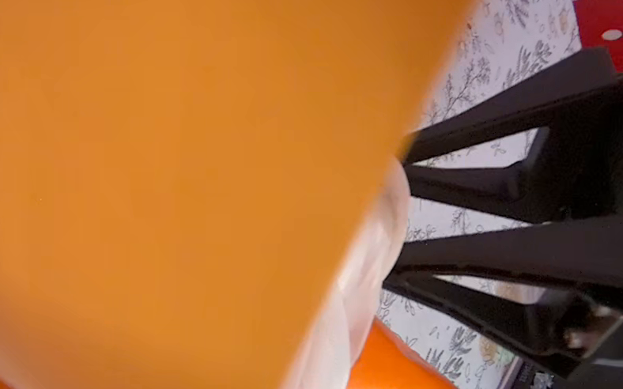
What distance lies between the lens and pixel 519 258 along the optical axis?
16.5 cm

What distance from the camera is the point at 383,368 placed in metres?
0.160

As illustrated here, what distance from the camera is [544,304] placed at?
194 mm

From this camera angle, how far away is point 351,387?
0.501 feet

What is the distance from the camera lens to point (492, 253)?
6.62 inches

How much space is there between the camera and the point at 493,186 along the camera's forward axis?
8.88 inches

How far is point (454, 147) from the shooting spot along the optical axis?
205mm

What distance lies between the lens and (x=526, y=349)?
196 millimetres

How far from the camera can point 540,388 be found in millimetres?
408
